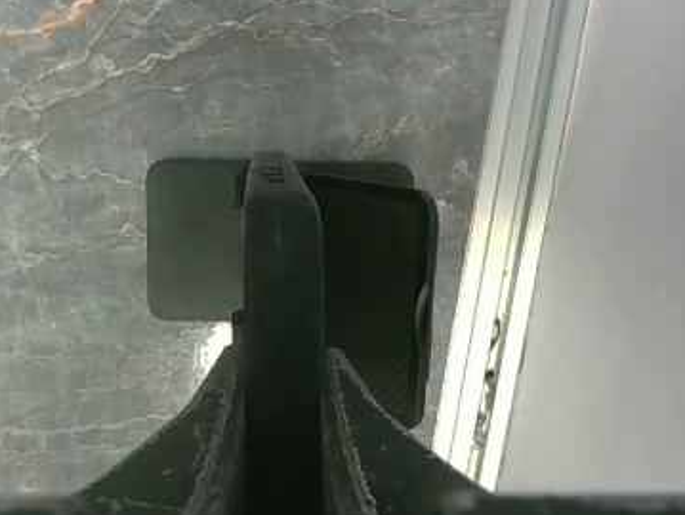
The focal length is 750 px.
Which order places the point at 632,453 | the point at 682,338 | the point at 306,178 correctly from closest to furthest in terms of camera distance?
the point at 306,178 → the point at 682,338 → the point at 632,453

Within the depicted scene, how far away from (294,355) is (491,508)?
81 mm

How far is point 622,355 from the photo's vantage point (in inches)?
11.92

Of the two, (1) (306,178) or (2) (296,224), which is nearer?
(2) (296,224)

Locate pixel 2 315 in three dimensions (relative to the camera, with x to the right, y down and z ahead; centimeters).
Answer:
(-15.0, 2.6, 32.0)

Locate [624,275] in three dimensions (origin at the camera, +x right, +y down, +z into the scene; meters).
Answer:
(0.114, 0.007, 0.310)

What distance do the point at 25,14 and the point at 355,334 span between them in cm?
20.6

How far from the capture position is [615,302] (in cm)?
31.4

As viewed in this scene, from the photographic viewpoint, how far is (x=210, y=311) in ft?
1.06

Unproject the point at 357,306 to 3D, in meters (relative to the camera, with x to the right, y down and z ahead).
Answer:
(0.004, 0.013, 0.200)

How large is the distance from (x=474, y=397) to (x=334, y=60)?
194mm

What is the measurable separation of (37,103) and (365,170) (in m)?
0.14

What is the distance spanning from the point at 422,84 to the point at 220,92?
0.09 metres

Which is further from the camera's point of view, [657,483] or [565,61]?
[565,61]

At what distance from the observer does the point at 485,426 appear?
1.344ft

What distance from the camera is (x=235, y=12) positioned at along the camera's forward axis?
311mm

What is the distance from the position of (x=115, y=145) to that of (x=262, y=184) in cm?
20.4

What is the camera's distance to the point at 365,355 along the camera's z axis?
0.20 metres

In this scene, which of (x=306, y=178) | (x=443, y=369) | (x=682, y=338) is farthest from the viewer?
(x=443, y=369)

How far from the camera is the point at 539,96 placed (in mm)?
361

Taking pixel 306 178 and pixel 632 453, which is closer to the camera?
pixel 306 178

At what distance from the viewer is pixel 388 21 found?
0.32 meters

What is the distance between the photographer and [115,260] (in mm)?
322
